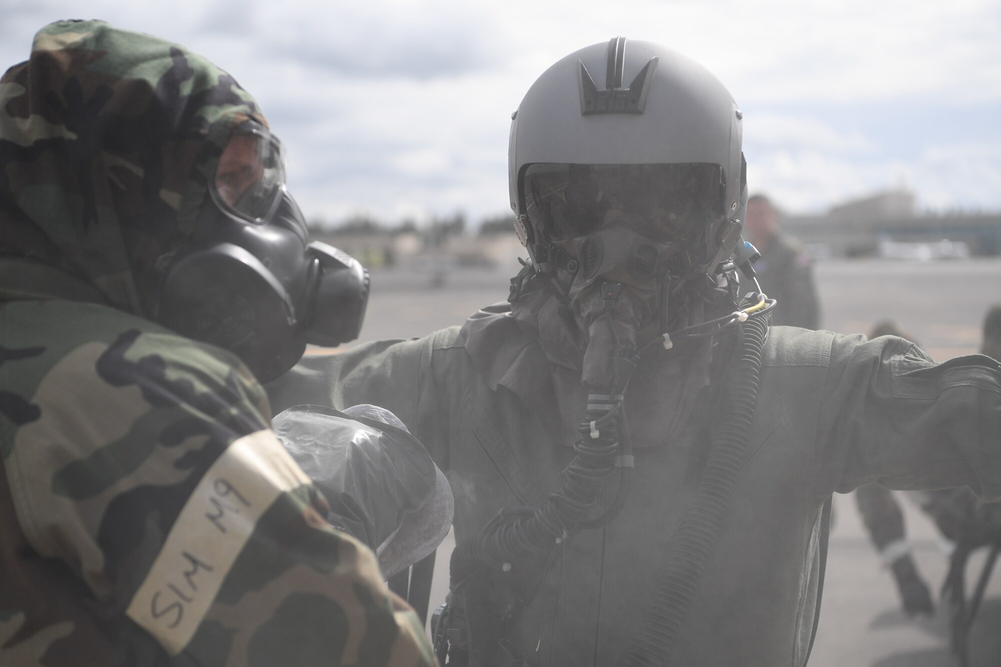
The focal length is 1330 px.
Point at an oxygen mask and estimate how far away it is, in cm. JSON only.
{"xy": [620, 247], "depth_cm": 147.1}
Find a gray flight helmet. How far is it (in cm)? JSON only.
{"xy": [629, 127], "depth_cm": 149.6}
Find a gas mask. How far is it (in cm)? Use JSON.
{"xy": [260, 267], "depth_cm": 115.9}
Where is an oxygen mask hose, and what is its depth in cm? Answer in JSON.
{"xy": [582, 468], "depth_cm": 138.3}
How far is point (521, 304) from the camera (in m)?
1.58
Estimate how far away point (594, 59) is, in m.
1.54
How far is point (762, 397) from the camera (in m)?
1.46
